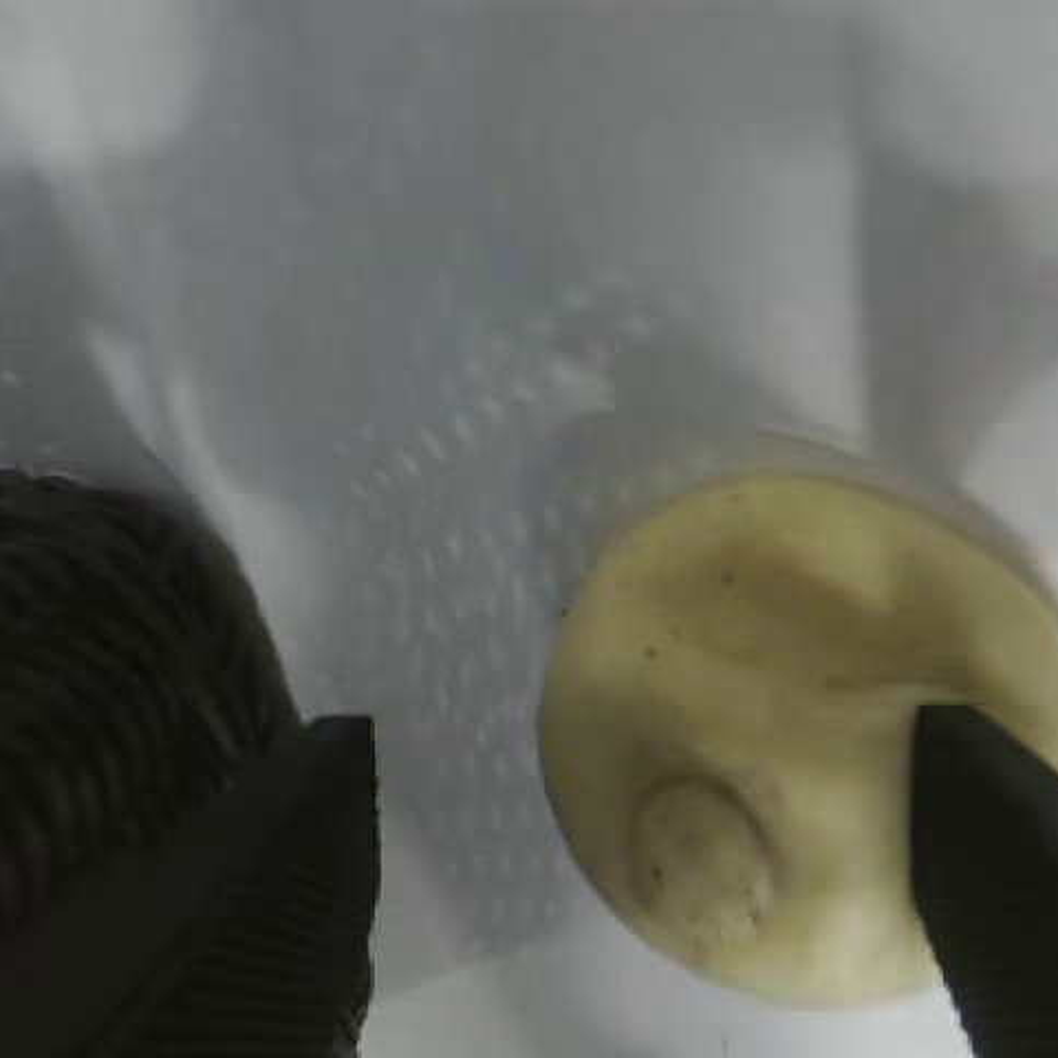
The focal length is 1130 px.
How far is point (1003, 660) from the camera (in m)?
0.130
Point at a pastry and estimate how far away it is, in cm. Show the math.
Pixel: (794, 704)
Opposite edges: (814, 1008), (827, 442)
Span in the image = √((827 - 814)² + (1008 - 442)²) = 566 px
True span ≈ 6.6 cm
Depth = focal length × true span / span in the image = 1130 × 6.6 / 566 = 13.2 cm
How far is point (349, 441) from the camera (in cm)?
16.7
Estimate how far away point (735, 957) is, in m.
0.127
